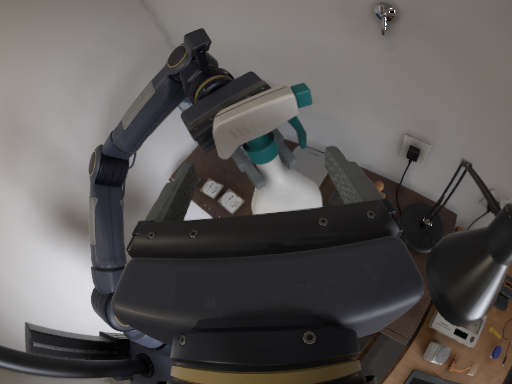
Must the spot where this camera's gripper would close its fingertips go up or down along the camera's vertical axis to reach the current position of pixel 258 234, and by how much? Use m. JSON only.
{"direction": "down", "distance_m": 0.039}

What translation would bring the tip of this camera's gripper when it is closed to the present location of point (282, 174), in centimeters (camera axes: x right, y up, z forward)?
(2.6, -0.4, 5.5)

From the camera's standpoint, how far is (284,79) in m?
0.56

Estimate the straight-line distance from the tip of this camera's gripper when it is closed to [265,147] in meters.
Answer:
0.02

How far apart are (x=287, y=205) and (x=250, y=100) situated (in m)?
0.14

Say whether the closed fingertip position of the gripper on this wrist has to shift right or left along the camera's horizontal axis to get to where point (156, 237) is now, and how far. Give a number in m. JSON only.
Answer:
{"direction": "left", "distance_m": 0.045}

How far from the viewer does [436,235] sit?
1.339 feet

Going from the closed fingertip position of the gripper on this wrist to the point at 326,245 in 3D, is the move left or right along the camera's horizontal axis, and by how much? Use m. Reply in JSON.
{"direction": "right", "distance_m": 0.021}

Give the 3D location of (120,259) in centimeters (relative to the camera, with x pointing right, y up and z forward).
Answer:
(-29.9, -14.9, 34.6)

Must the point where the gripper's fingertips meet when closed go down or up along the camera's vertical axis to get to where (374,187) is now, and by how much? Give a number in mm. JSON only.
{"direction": "down", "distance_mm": 21}

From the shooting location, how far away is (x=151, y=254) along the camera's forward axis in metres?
0.07

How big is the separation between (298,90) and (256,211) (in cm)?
17.3

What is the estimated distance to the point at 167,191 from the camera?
12.6cm

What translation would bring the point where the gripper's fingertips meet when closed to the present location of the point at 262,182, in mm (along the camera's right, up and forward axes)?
(4, -14, 42)

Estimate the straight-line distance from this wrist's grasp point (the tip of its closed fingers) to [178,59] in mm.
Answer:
216

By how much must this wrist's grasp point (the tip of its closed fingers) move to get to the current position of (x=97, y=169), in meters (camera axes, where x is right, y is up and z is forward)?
(-0.345, 0.025, 0.165)

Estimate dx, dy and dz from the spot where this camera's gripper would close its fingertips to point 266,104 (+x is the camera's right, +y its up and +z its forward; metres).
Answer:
(0.005, 0.045, -0.018)

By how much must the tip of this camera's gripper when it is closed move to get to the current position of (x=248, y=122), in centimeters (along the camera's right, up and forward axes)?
(-0.9, 3.4, -0.7)

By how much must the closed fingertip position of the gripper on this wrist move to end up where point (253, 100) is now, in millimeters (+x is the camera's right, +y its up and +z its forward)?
(-5, 53, -10)

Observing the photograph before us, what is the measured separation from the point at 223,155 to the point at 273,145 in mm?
48
